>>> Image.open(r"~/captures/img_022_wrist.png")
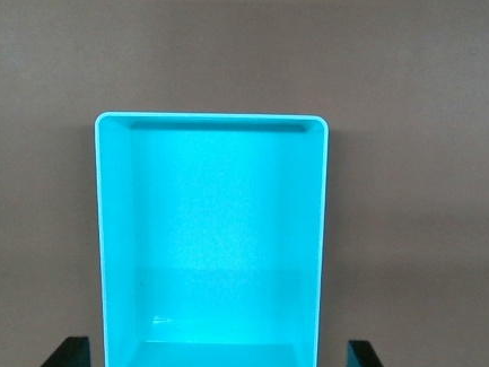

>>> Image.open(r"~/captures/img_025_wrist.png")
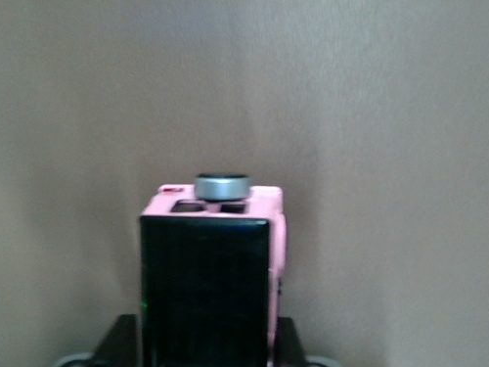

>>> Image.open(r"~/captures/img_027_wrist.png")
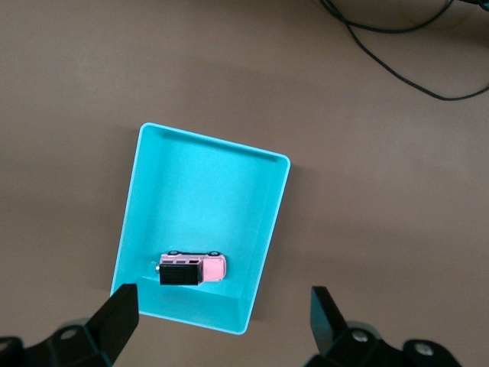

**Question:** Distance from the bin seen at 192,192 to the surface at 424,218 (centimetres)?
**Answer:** 46.5 cm

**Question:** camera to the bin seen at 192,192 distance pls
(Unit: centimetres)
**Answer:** 57.2 cm

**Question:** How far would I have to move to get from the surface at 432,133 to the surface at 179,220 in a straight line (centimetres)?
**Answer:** 51.9 cm

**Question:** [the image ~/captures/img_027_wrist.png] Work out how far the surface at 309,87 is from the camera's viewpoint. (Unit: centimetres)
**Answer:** 55.1 cm

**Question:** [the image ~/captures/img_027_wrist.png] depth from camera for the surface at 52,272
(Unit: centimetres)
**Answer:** 59.3 cm

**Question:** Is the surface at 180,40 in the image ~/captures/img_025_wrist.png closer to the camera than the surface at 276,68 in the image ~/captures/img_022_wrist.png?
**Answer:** yes

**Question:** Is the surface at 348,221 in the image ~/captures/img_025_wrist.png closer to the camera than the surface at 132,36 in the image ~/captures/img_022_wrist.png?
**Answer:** yes

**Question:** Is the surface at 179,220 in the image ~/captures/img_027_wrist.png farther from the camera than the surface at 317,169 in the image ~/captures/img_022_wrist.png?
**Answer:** yes

